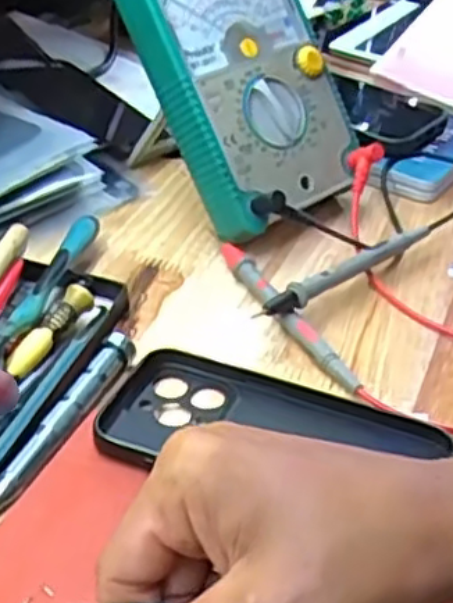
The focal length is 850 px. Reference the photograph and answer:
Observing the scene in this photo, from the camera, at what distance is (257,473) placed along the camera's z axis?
24.7 cm

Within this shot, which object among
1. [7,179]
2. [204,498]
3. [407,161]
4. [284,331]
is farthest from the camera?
[407,161]

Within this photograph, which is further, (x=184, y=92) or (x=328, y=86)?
(x=328, y=86)

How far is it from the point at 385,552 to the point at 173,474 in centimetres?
6.4

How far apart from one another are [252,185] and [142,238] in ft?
0.25

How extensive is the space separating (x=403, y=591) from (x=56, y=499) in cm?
15.7

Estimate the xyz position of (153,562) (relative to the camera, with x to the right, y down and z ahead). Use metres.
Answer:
(-0.022, 0.079, 0.254)

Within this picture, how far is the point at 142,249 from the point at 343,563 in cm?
29.6

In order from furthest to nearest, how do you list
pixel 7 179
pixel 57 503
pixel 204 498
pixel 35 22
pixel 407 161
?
pixel 35 22 → pixel 407 161 → pixel 7 179 → pixel 57 503 → pixel 204 498

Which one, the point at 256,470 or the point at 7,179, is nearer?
the point at 256,470

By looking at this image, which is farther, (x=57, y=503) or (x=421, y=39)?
(x=421, y=39)

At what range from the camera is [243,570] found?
9.35 inches

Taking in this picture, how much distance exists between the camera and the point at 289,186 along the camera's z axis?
49.6 cm

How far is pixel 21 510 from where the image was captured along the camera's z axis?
336mm

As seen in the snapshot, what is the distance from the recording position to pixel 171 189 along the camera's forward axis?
542 millimetres

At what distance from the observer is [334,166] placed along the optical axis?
51.2 centimetres

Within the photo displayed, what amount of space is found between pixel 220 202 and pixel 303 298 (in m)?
0.08

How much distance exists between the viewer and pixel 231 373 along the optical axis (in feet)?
1.32

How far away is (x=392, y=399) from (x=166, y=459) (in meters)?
0.18

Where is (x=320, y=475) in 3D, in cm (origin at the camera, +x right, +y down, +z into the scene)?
(2.8, 5.2, 25.1)

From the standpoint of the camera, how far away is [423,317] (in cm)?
45.7

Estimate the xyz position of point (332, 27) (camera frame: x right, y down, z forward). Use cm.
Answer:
(9.8, -25.4, 79.4)

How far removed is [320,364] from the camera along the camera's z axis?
0.42m
